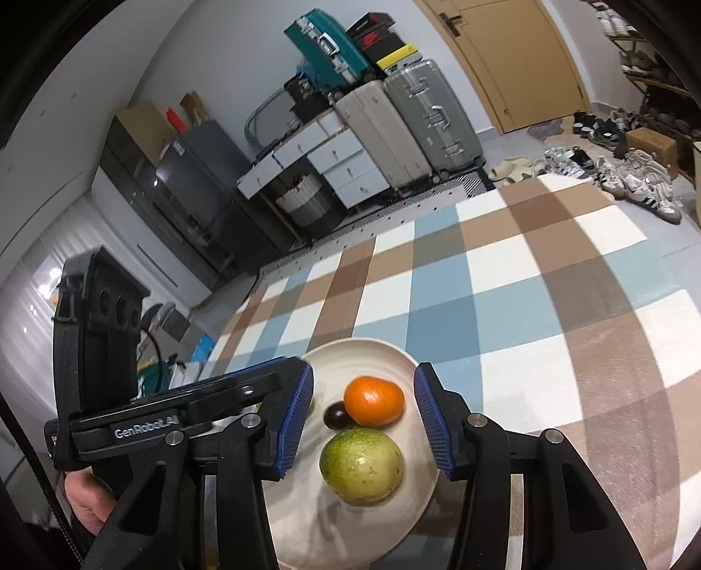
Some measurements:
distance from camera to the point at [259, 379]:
13.4 centimeters.
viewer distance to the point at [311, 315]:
31.2 centimeters.
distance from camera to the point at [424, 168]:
137.9 centimeters.
